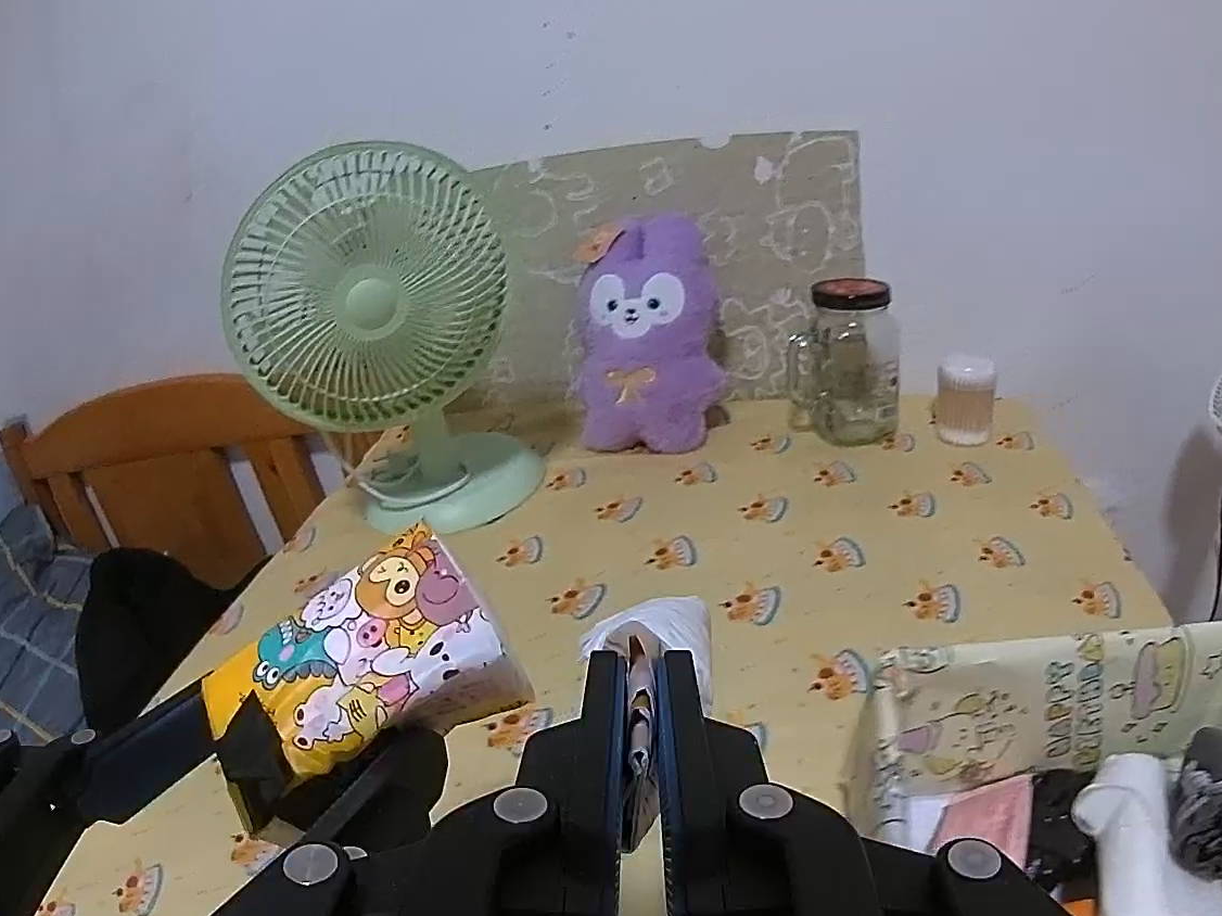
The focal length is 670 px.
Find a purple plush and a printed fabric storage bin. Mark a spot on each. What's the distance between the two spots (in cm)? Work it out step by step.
Purple plush: at (649, 380), depth ≈ 59.8 cm
Printed fabric storage bin: at (951, 717), depth ≈ 23.5 cm
Gap across the image ≈ 22.6 cm
Depth gap = 59.8 - 23.5 = 36.3 cm
Distance = sqrt(gap across the image^2 + depth gap^2) = sqrt(22.6^2 + 36.3^2) = 42.8 cm
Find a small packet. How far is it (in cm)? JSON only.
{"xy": [396, 645], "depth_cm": 13.3}
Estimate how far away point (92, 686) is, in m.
0.652
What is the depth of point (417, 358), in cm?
46.0
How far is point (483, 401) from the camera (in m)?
0.762
